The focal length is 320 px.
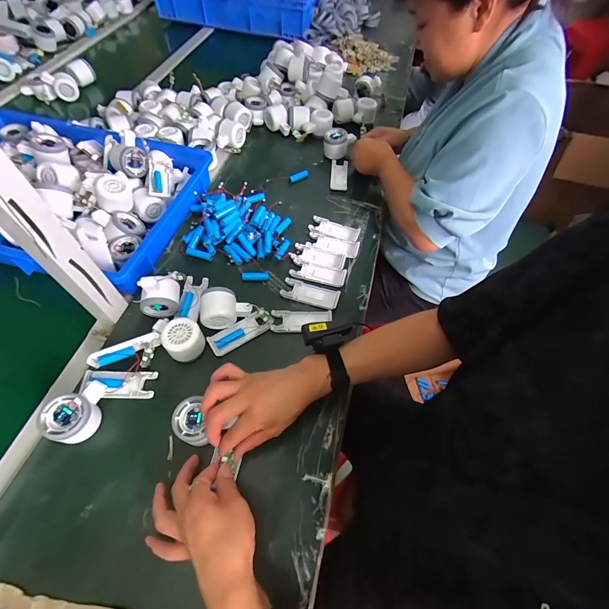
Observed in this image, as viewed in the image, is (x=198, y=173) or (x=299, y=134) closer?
(x=198, y=173)

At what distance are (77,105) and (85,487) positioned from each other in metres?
1.096

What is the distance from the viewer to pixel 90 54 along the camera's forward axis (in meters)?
1.277

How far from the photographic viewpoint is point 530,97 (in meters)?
0.476

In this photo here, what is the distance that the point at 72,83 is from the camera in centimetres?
95.4

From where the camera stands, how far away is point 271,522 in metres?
0.413

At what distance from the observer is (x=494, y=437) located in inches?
11.12

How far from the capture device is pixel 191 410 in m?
0.434

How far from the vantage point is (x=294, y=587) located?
1.251 ft

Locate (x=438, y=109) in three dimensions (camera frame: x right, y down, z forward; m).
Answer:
(0.272, -0.396, 0.648)

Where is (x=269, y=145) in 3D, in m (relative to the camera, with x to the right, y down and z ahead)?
(-0.095, -0.431, 0.868)

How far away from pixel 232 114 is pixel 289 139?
6.46 inches

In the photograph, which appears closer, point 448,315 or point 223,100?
point 448,315

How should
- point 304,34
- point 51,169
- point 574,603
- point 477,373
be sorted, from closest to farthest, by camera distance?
point 574,603, point 477,373, point 51,169, point 304,34

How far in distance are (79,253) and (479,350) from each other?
1.688 ft

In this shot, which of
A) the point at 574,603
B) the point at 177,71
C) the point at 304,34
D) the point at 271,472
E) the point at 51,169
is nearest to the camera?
the point at 574,603

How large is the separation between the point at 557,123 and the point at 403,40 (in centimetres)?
120.6

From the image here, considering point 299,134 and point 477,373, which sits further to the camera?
point 299,134

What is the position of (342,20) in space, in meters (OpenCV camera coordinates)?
(0.142, -1.057, 1.189)

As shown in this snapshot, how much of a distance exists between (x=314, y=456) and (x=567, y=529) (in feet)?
0.993

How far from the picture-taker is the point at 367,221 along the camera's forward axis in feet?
2.333

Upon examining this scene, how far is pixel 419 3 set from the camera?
0.496 meters

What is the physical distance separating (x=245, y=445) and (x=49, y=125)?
2.802 ft
